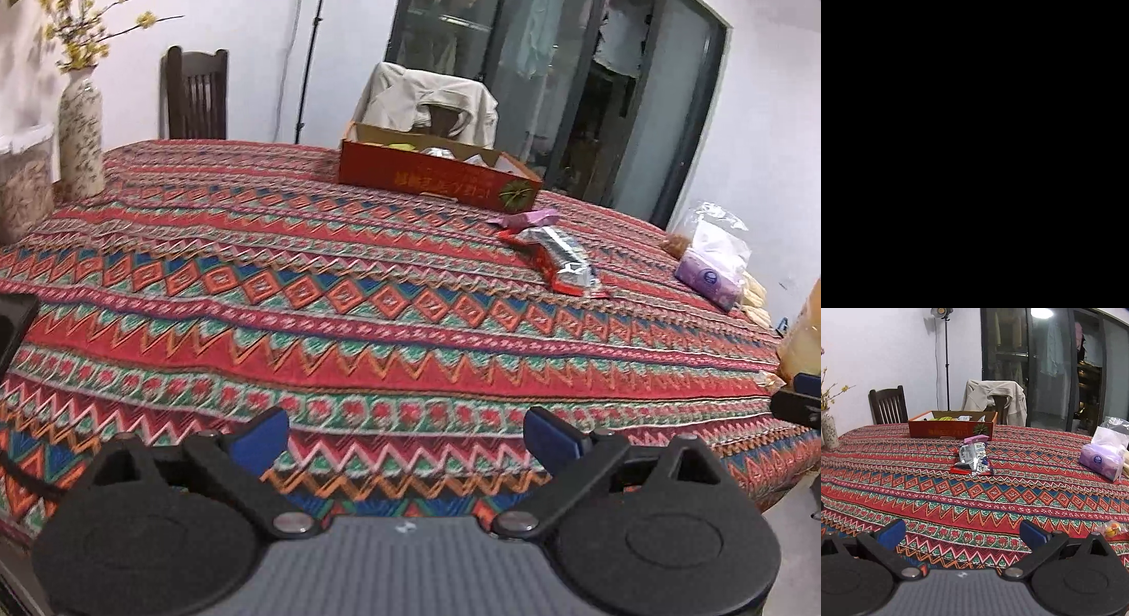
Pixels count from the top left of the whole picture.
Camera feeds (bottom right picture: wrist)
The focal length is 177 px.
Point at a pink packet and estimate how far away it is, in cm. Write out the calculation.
Location: (977, 439)
Endpoints: (963, 440), (989, 438)
Apparent size = √((989 − 963)² + (440 − 438)²) = 26 px
Real size ≈ 7.4 cm
Depth = focal length × real size ÷ apparent size = 177 × 7.4 ÷ 26 = 50.4 cm
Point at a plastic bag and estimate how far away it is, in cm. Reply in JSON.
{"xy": [1102, 459], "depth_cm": 37.4}
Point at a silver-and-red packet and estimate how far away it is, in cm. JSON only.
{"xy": [972, 459], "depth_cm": 41.5}
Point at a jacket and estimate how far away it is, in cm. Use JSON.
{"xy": [1015, 402], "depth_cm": 128.7}
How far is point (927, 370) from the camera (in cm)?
159.2
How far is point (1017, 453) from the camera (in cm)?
51.1
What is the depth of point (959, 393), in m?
1.89
